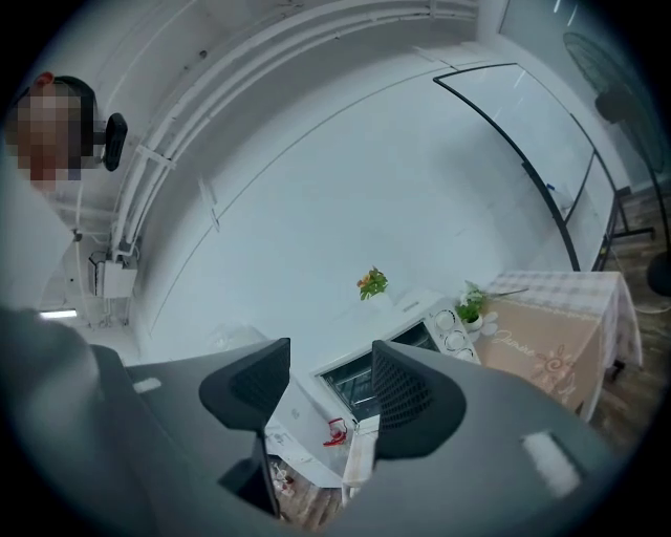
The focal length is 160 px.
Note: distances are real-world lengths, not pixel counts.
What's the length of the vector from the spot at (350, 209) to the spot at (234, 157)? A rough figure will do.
~46 inches
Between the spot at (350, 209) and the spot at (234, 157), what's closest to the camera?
the spot at (350, 209)
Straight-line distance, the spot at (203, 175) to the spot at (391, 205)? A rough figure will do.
~68 inches
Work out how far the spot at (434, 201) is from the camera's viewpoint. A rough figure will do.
~27 inches
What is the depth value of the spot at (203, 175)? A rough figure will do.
~47 inches
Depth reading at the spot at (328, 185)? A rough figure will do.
~33 inches
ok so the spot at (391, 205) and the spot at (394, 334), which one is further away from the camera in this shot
the spot at (391, 205)
